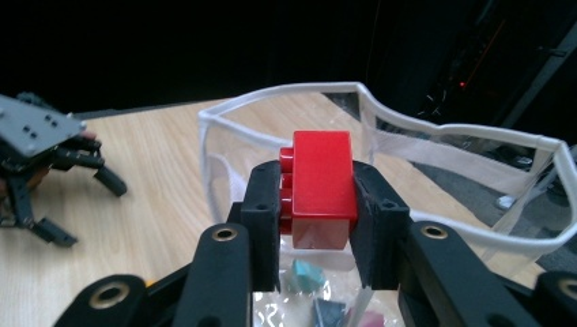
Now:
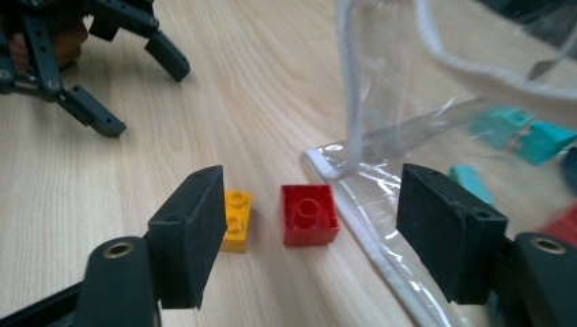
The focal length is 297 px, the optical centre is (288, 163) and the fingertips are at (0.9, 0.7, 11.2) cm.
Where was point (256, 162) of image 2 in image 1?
[172, 257]
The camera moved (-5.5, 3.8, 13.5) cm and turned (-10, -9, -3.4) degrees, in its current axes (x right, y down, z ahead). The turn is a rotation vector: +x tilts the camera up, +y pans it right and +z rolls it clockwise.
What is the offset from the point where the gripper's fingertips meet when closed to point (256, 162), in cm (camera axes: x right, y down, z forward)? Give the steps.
Match in image 1: (172, 257)
Lens distortion: small
Without the rotation = (172, 257) rotated by (10, 9, 3.4) degrees = (223, 194)
Disparity in x = 223 - 256 = -33 px
Pixels from centre = 223 - 288 = -65 px
Depth = (focal length * move right - pixels from centre * move ahead) / disparity = (297 * (-5.5) - (-65) * 13.5) / (-33) = (-1633.5 - (-877.5)) / (-33) = -756 / (-33) = 22.9 cm
Right of the camera = (x - centre x) * depth / focal length = (256 - 288) * 22.9 / 297 = -2.5 cm
Down from the camera = (y - centre y) * depth / focal length = (162 - 163) * 22.9 / 297 = -0.1 cm
From the fingertips = (right, down, depth) - fingertips = (-2.5, -0.1, 22.9) - (0.9, 0.7, 11.2) = (-3.4, -0.8, 11.7) cm
Is that point where the fingertips would close? no
